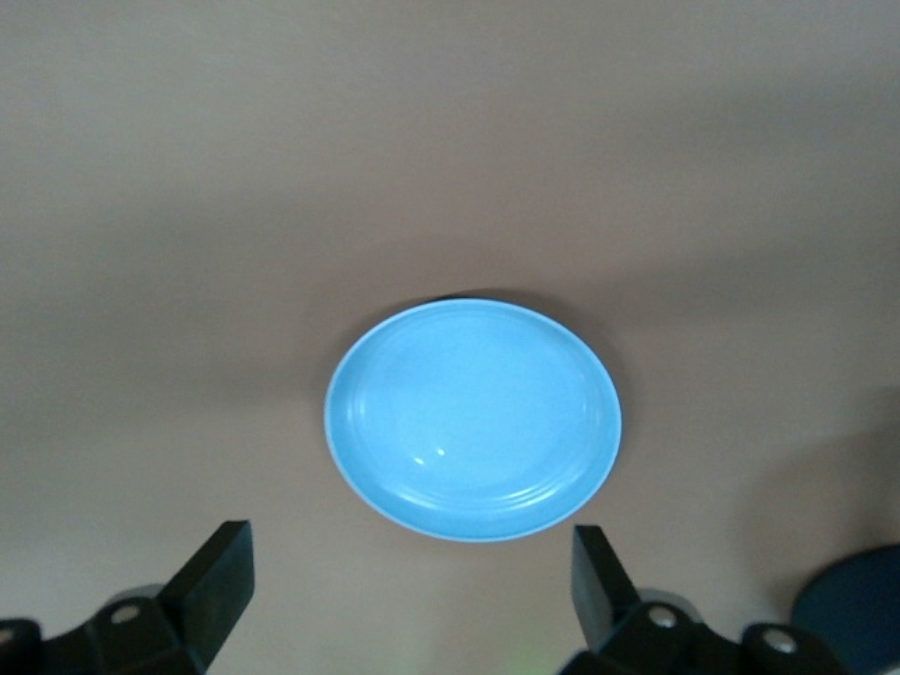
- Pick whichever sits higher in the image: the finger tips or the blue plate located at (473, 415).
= the blue plate located at (473, 415)
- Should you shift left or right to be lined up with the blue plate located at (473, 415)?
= right
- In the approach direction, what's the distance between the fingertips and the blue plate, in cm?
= 21.8
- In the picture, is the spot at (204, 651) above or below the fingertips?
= below
